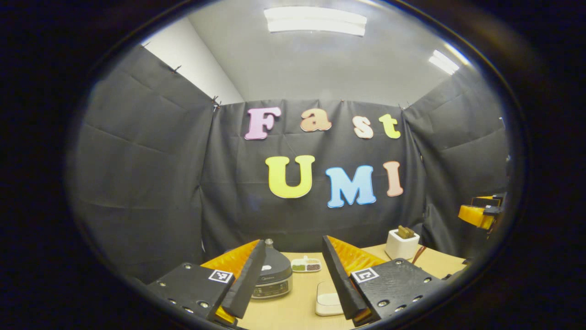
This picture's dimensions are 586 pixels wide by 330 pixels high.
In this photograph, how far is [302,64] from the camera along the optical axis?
1.788 meters

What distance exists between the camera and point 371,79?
5.690ft

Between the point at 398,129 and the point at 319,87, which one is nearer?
the point at 398,129

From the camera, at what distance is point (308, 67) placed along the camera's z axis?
181.7 centimetres

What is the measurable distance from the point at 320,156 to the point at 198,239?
3.499 ft

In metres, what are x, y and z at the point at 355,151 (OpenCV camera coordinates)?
(0.434, -0.128, 0.945)

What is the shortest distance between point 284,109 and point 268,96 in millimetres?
1886

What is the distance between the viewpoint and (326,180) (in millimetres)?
901

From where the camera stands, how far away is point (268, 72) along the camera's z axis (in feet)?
6.538

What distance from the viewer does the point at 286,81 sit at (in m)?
2.167

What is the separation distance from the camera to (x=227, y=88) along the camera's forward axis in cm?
205.5

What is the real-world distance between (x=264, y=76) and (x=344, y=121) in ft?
6.494

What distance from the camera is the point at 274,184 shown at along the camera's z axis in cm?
90.3

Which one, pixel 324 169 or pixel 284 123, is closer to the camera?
pixel 324 169

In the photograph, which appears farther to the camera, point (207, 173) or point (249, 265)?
point (207, 173)

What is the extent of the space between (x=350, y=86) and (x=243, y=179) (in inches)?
95.04

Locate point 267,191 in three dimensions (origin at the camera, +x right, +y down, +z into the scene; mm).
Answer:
(-155, 168, 894)
